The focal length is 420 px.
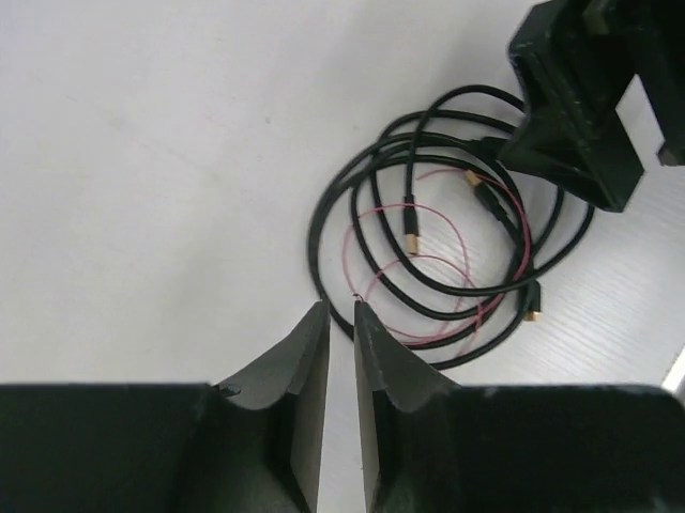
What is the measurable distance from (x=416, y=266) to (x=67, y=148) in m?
0.307

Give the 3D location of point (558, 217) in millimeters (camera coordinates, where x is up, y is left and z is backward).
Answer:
(31, -144, -282)

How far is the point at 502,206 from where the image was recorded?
0.277 meters

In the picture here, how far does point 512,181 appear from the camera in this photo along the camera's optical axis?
0.924ft

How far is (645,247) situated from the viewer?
0.273 m

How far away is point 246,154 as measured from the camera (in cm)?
32.2

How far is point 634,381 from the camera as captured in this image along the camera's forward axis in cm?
26.7

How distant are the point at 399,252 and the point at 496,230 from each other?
0.069m

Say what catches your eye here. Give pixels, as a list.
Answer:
- red wire (462, 244)
- black cables (318, 230)

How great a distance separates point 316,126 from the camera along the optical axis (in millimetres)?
315

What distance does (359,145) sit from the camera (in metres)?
0.309

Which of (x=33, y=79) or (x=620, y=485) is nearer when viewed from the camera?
(x=620, y=485)

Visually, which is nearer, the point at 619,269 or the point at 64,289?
the point at 619,269

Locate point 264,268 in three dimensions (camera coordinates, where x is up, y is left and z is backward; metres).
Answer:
(-0.004, 0.059, -0.311)

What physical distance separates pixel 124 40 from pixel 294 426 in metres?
0.402

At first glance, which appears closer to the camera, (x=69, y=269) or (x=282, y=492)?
(x=282, y=492)

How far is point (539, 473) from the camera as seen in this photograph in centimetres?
3.0

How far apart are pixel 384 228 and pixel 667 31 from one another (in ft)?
0.589
